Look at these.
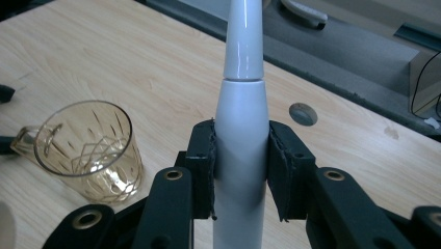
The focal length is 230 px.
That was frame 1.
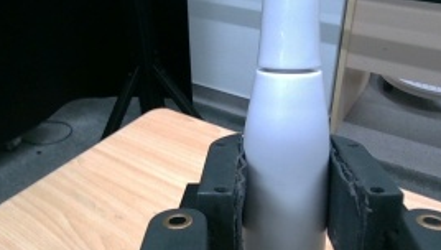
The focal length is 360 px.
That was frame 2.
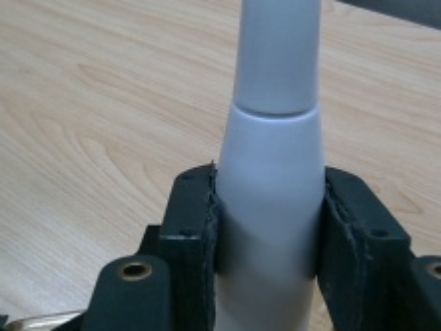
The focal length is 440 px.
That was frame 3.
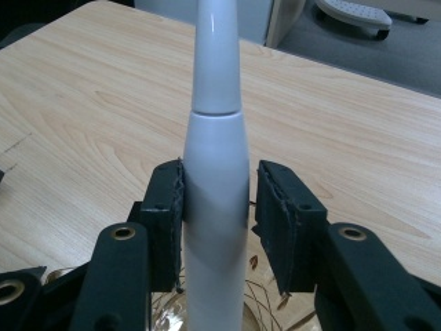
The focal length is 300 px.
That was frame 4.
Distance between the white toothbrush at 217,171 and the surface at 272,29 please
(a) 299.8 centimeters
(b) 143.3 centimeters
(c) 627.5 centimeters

(b)

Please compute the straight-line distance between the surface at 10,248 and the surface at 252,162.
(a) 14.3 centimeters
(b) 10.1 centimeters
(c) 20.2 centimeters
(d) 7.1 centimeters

(c)

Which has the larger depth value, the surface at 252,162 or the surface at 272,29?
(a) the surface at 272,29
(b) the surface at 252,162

(a)

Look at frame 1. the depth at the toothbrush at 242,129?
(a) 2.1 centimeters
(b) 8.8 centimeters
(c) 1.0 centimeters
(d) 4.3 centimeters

(b)

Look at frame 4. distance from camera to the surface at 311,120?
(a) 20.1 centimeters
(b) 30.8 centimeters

(b)

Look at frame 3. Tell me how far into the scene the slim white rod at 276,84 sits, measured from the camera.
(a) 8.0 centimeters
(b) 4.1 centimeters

(a)

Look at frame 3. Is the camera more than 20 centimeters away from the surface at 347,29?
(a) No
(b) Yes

(b)

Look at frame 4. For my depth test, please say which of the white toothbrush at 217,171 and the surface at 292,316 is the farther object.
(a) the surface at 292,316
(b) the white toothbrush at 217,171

(a)

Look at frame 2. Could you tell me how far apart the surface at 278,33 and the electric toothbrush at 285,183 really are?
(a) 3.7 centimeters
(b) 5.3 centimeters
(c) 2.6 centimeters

(a)

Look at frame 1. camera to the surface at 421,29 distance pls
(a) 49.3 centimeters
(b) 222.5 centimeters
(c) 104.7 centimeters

(c)

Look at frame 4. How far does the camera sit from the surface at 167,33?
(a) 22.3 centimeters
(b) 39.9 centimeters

(b)

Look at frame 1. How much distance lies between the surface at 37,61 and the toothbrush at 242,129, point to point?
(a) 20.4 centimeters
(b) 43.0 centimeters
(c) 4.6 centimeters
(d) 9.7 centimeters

(b)

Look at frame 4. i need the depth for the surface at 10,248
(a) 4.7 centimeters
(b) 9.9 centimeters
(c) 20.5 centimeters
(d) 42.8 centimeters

(c)

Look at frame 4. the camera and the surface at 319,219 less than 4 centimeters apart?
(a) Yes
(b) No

(b)

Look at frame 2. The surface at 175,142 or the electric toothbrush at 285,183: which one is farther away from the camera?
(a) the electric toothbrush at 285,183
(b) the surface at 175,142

(b)

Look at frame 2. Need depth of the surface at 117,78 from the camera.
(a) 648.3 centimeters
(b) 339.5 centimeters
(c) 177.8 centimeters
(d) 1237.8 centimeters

(c)

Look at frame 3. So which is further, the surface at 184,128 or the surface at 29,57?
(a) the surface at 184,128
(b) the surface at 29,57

(b)

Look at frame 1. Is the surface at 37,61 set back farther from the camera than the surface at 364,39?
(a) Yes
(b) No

(b)

